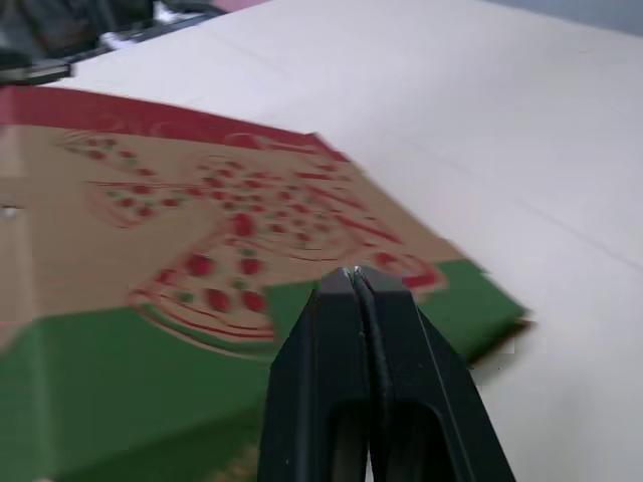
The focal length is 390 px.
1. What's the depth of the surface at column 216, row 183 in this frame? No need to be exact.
194 mm.
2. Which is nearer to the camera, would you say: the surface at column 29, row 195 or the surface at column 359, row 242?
The surface at column 29, row 195.
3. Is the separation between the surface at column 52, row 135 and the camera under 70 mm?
No.
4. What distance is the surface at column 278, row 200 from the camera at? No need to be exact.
205 mm.
